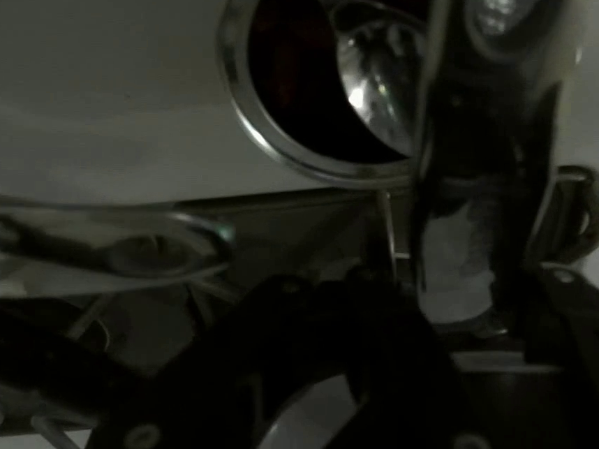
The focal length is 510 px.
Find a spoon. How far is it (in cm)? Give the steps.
Pixel: (378, 32)
Edges: (336, 55), (416, 19)
Size in pixels = √((416 − 336)² + (55 − 19)²) = 88 px
Real size ≈ 2.4 cm
Distance from the camera = focal length × real size / size in pixels = 510 × 2.4 / 88 = 13.9 cm
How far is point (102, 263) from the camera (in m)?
0.109
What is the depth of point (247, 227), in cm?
27.8
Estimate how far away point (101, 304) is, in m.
0.251
